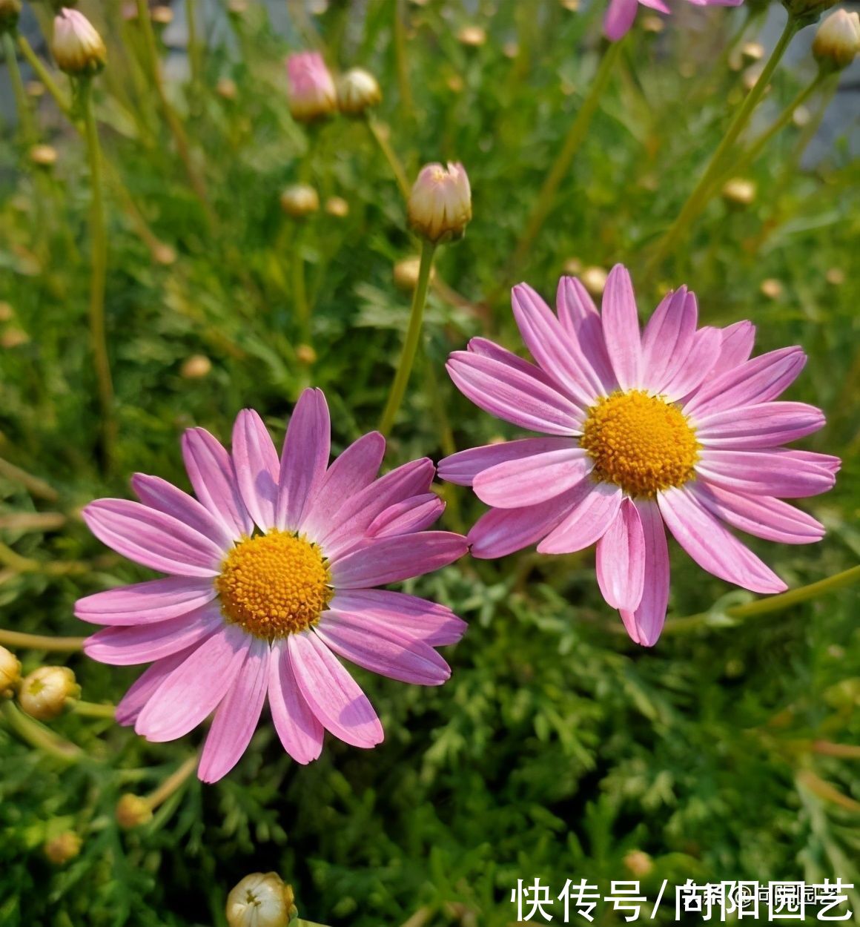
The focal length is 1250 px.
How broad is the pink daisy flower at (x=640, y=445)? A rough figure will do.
5 centimetres
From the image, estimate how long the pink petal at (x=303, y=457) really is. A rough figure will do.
2 centimetres
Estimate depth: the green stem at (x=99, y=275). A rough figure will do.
19 centimetres
